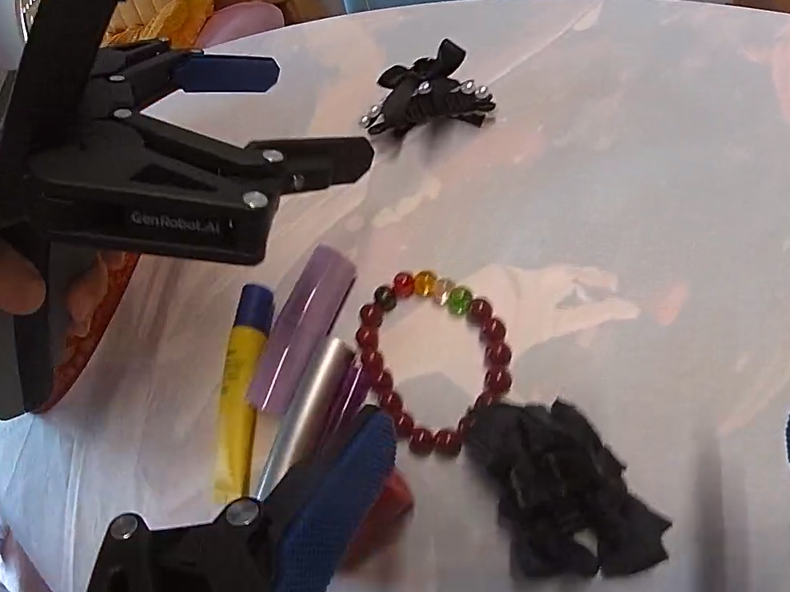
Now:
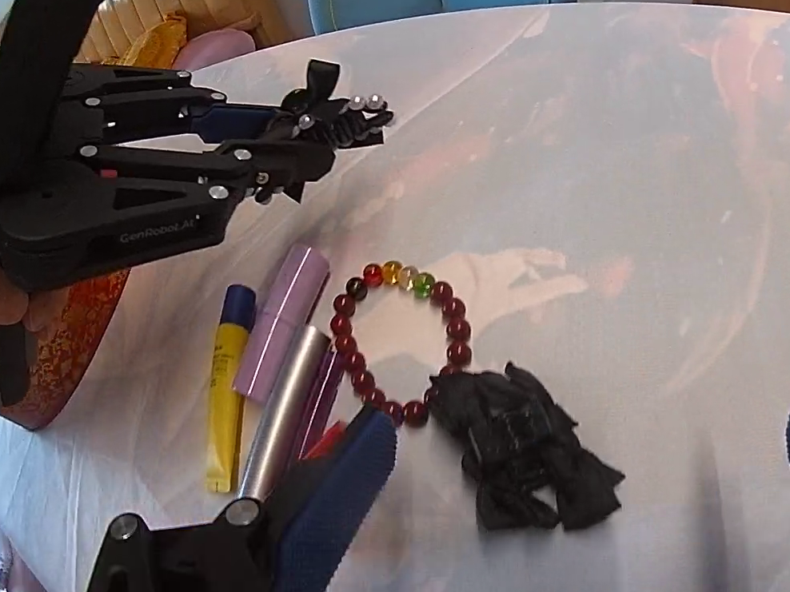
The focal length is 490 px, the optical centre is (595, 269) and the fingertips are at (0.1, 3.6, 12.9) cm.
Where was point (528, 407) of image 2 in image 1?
[573, 446]
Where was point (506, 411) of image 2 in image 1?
[550, 449]
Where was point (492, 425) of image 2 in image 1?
[534, 464]
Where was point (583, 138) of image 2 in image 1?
[636, 145]
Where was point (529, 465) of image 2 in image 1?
[571, 507]
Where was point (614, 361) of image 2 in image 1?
[666, 397]
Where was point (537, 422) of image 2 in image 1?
[583, 462]
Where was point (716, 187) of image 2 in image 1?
[775, 209]
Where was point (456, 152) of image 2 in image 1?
[498, 152]
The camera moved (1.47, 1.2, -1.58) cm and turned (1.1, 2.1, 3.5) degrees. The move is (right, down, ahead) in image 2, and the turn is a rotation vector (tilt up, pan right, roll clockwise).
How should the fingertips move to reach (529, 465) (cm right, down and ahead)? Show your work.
Match in image 1: (571, 507)
Lens distortion: too large to triangulate
Depth ≈ 15.1 cm
Right of the camera ≈ -2.1 cm
Down from the camera ≈ 6.4 cm
From the fingertips = (right, down, depth) − fingertips = (-2.1, 6.4, 15.1) − (0.1, 3.6, 12.9) = (-2.2, 2.8, 2.2) cm
Would closing now pinch that exact spot? no
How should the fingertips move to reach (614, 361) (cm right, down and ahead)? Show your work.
Match in image 1: (666, 397)
Lens distortion: small
With the camera's turn undone = (666, 397) rotated by (-1.1, -2.1, -3.5) degrees = (656, 402)
Shift in x = 656 − 614 = 42 px
Pixels from centre = 656 − 595 = 61 px
Depth = (focal length × move right − pixels from centre × move ahead) / shift = (490 × 1.47 − 61 × (-1.58)) / 42 = (720.3 − (-96.38)) / 42 = 816.68 / 42 = 19.4 cm
Right of the camera = (x − centre x) × depth / focal length = (614 − 595) × 19.4 / 490 = 0.8 cm
Down from the camera = (y − centre y) × depth / focal length = (361 − 269) × 19.4 / 490 = 3.6 cm
From the fingertips = (right, down, depth) − fingertips = (0.8, 3.6, 19.4) − (0.1, 3.6, 12.9) = (0.7, 0.0, 6.5) cm
Would closing now pinch that exact spot? no
